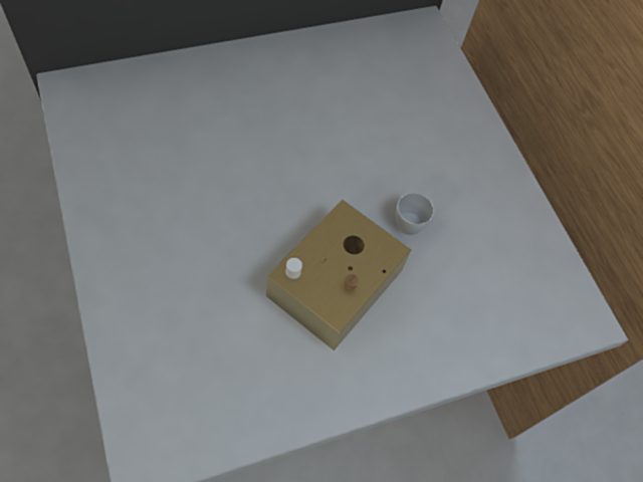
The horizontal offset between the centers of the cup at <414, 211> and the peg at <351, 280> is 18 cm.
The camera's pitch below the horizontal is 61°.
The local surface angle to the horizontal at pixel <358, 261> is 0°.
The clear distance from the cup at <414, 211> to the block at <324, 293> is 5 cm.
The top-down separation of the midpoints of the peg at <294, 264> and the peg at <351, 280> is 8 cm.
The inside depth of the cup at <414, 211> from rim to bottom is 5 cm.
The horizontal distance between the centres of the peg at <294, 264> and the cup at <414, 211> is 23 cm.
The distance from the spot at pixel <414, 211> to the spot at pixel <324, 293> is 24 cm.
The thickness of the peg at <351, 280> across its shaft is 2 cm.
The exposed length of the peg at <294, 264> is 2 cm.
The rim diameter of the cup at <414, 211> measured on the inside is 5 cm.
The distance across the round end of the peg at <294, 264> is 2 cm.
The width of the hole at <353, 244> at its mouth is 3 cm.
